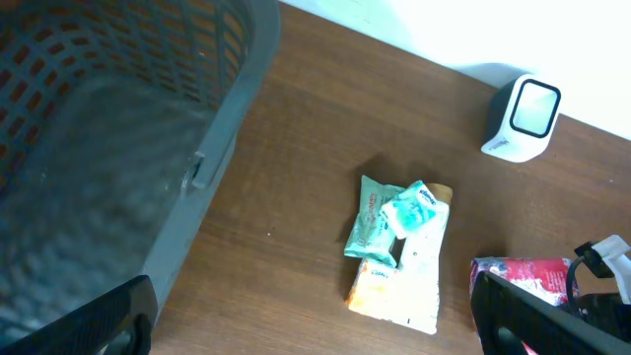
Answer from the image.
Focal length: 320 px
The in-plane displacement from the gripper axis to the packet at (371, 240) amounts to 3.1 inches right and 8.3 inches down.
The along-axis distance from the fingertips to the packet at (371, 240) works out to 11.9 inches.
